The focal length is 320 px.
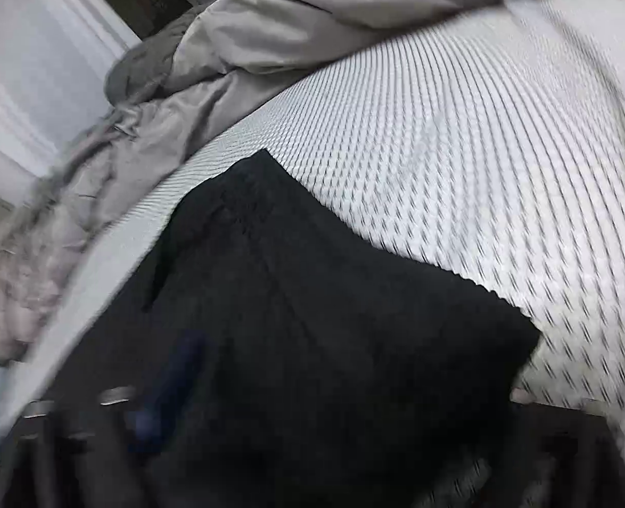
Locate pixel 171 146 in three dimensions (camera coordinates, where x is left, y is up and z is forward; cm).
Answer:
(25.0, 19.0, 49.9)

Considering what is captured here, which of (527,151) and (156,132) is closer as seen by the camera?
(527,151)

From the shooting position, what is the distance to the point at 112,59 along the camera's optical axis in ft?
3.85

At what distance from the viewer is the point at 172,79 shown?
0.49 m

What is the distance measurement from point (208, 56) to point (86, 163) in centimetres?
41.2

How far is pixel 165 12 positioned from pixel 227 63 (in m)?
3.28

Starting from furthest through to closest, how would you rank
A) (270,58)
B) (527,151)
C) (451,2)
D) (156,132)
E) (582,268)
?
(156,132) → (270,58) → (451,2) → (527,151) → (582,268)

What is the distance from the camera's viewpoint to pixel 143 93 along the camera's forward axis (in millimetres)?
527

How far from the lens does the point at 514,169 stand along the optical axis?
0.15 meters

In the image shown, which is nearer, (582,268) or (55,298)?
(582,268)

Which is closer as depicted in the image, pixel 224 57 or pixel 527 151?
pixel 527 151

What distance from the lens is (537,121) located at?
16.0 cm

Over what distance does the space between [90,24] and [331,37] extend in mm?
1591

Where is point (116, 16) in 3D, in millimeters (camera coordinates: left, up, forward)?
(1008, 1213, 1033)

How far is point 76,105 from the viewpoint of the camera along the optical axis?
4.332 feet

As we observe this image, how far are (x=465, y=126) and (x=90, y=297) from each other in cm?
56.6

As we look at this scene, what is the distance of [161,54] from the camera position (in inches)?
19.81

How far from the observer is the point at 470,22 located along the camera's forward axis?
0.28 meters

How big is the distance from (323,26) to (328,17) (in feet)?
0.05

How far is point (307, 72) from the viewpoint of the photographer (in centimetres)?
42.7

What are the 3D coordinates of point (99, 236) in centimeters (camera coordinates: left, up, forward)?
(48.8, 3.9, 60.8)

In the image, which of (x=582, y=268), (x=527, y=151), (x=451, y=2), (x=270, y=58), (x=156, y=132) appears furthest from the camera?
(x=156, y=132)

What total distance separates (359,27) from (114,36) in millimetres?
1561
